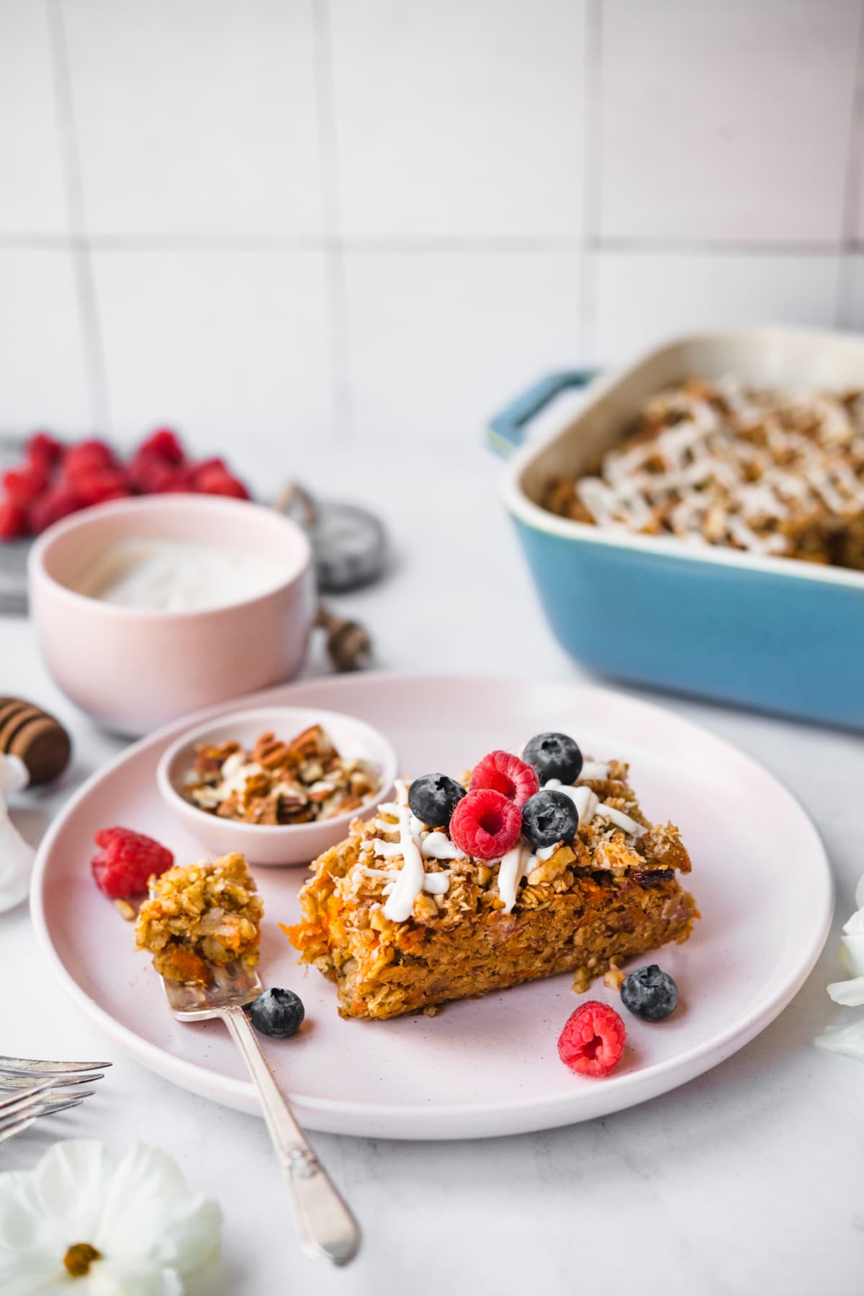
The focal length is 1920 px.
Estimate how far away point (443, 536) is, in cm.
85.3
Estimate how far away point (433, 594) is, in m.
0.790
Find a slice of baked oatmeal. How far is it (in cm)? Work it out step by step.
Location: (489, 909)
Edges: (291, 939), (688, 866)
Size in the image = √((688 - 291)² + (939 - 866)²) = 404 px
Actual size ≈ 11.2 cm
Distance from the camera = focal length · actual size / size in the image = 1920 · 11.2 / 404 = 53.2 cm
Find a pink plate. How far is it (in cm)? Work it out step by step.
Location: (510, 1025)
Edges: (51, 960), (828, 896)
Size in the image = √((828 - 51)² + (960 - 896)²) = 780 px
Actual size ≈ 22.3 cm
Distance from the camera = focal length · actual size / size in the image = 1920 · 22.3 / 780 = 54.9 cm
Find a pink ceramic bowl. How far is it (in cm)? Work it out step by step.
Location: (168, 643)
Edges: (39, 633), (314, 591)
Size in the image = √((314 - 39)² + (633 - 591)²) = 278 px
Actual size ≈ 9.5 cm
Distance from the camera = focal length · actual size / size in the image = 1920 · 9.5 / 278 = 65.6 cm
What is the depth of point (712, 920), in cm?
56.5
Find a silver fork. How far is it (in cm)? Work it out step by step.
Location: (279, 1117)
Edges: (214, 970), (346, 1263)
Size in the image = √((346 - 214)² + (1263 - 970)²) = 321 px
Actual size ≈ 7.9 cm
Distance from the camera = focal length · actual size / size in the image = 1920 · 7.9 / 321 = 47.3 cm
